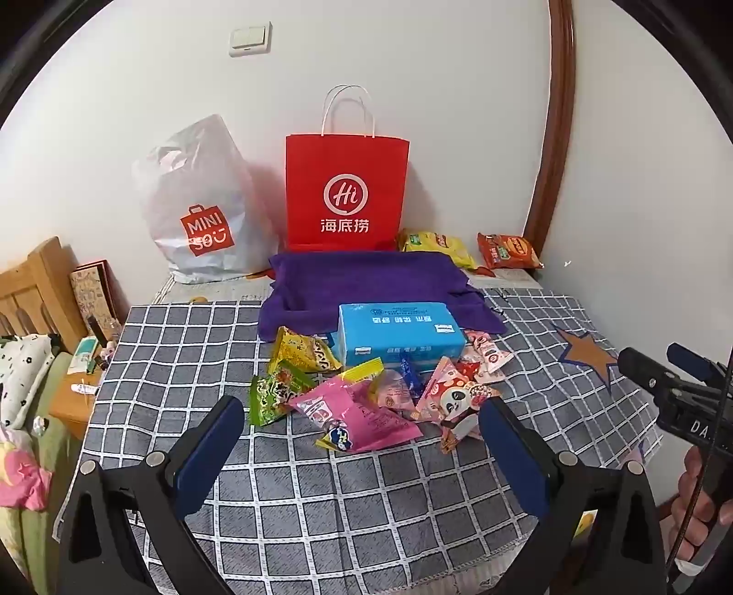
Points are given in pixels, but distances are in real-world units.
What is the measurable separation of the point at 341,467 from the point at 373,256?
0.42 meters

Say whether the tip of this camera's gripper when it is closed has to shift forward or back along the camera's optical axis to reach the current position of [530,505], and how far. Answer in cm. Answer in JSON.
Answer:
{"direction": "back", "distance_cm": 7.3}

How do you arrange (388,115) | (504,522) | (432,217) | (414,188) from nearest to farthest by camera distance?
(504,522) → (388,115) → (414,188) → (432,217)

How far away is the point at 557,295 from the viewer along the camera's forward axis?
22.66 inches

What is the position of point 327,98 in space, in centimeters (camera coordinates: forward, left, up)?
(45.9, 7.2, 46.7)

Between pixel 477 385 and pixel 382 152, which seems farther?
pixel 382 152

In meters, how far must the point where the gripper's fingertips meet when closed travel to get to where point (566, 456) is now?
0.09

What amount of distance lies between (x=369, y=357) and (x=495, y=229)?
0.64 meters

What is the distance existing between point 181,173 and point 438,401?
19.72 inches

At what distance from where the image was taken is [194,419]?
0.27m

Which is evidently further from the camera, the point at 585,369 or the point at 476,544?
the point at 585,369

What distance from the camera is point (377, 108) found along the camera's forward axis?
49.3 cm

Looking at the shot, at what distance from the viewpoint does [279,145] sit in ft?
1.67

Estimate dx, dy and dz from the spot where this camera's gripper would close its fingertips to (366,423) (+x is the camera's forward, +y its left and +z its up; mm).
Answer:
(113, -5, -61)

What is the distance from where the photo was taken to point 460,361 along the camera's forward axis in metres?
0.38

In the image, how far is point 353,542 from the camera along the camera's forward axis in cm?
19.4

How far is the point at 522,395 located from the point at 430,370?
5.55 inches

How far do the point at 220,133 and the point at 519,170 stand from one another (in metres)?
0.75

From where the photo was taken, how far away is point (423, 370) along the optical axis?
36.9 centimetres

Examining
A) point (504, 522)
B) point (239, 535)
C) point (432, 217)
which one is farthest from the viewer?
point (432, 217)

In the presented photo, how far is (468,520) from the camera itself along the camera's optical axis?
0.21 m

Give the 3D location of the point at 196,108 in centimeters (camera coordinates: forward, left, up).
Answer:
(39.9, 35.5, 45.2)

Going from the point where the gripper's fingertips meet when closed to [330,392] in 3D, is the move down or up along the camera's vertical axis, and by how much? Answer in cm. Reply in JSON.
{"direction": "down", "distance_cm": 3.8}

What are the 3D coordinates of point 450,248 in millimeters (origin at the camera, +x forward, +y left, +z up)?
(632, -210, 166)

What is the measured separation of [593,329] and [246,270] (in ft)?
2.61

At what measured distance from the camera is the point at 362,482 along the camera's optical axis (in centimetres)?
24.4

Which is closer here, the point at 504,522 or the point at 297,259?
the point at 504,522
